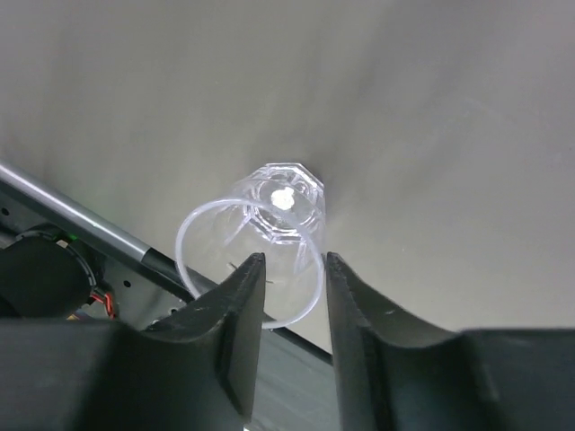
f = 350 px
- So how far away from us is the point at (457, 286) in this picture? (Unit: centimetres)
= 20.7
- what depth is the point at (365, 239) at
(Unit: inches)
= 8.2
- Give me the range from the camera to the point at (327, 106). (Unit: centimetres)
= 17.8
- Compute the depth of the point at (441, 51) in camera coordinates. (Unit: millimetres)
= 157
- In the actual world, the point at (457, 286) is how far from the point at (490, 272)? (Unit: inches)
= 0.8
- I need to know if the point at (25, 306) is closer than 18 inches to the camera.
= yep
